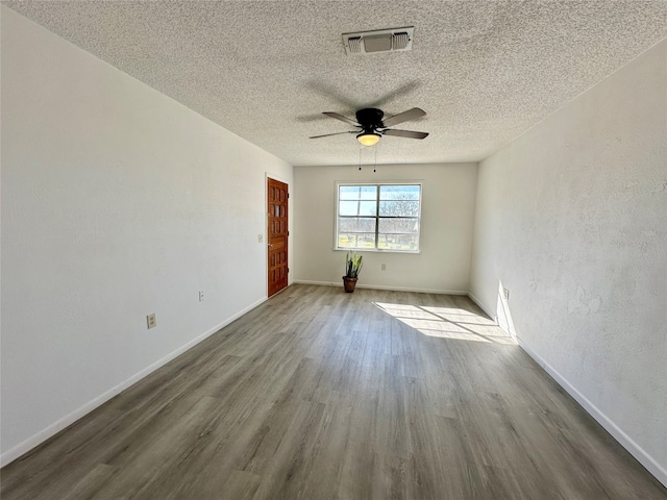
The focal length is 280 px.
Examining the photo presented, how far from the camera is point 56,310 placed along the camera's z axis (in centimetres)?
167

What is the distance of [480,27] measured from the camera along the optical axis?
1489 mm

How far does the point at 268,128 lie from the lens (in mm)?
3193

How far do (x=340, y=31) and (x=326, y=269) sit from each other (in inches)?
172

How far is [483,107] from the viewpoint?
251 centimetres

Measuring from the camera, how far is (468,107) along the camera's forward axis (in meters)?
2.52

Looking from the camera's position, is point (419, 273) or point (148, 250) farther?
point (419, 273)

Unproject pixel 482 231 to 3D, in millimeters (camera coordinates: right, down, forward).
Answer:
(2358, -290, 4477)

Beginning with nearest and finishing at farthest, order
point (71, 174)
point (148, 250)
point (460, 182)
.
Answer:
point (71, 174), point (148, 250), point (460, 182)

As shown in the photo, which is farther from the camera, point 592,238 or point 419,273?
point 419,273

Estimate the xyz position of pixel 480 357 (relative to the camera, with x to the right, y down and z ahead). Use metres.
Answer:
(1.43, 1.04, 2.73)

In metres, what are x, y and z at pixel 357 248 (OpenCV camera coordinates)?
(0.47, -0.03, 5.46)

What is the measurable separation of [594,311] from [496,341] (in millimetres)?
1304

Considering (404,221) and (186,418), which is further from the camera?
(404,221)

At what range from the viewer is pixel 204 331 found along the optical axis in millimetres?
3047

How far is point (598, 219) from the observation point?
1965 millimetres

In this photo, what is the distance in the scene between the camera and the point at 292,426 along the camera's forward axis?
1.79 m

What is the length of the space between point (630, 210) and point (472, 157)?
10.1 ft

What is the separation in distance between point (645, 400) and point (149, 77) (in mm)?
3768

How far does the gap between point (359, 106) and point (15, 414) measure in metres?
3.06

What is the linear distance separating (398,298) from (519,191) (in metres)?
2.42

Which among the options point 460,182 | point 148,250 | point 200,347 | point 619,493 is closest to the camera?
point 619,493

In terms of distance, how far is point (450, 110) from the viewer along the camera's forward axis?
8.55 ft
